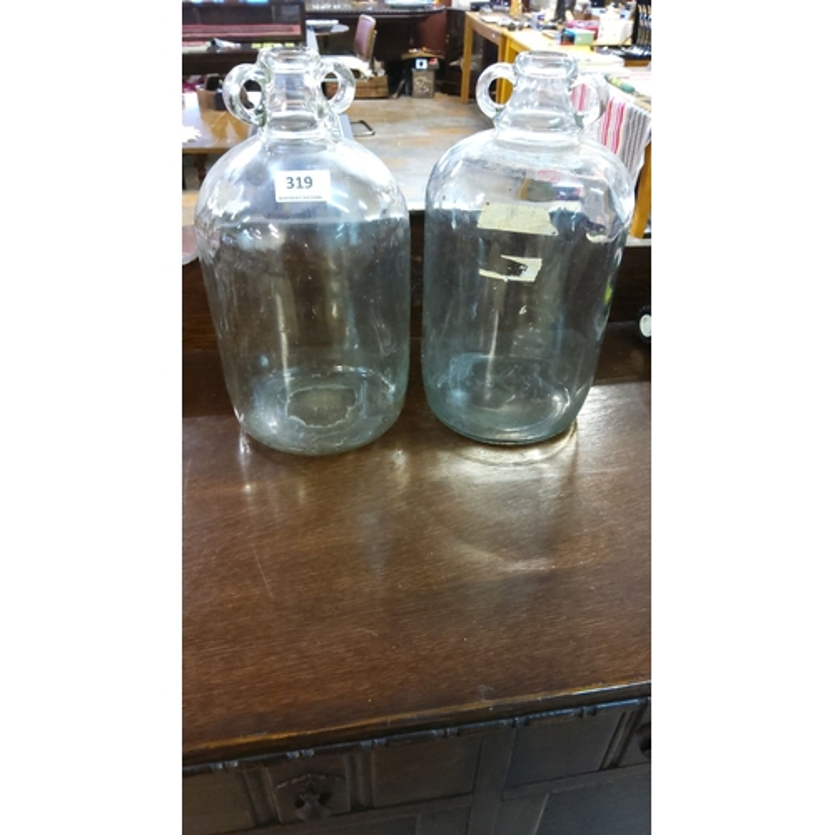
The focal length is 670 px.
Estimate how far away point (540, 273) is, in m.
0.682
